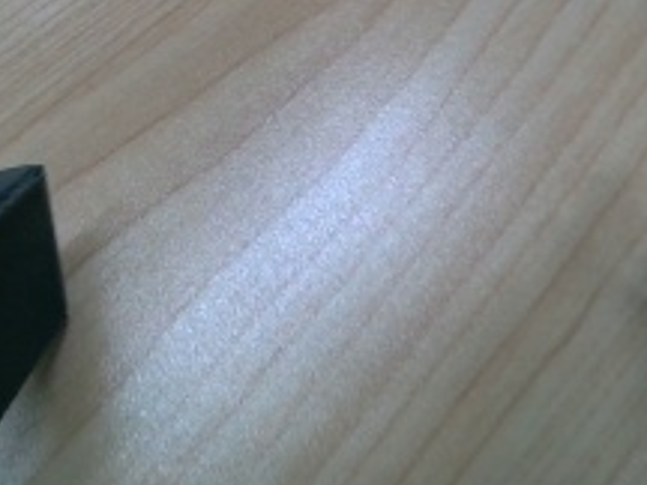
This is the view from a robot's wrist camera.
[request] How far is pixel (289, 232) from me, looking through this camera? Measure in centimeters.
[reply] About 10.3 centimeters.
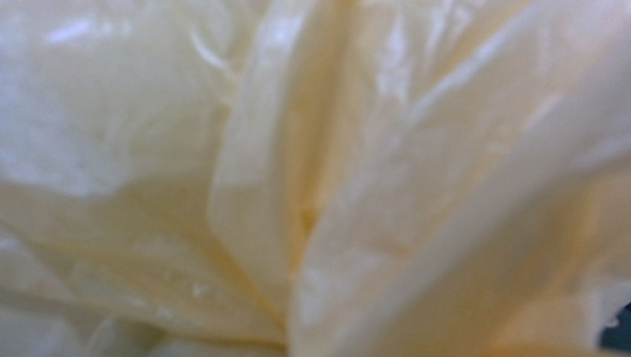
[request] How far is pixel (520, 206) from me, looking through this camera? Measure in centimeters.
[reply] About 16.6 centimeters.
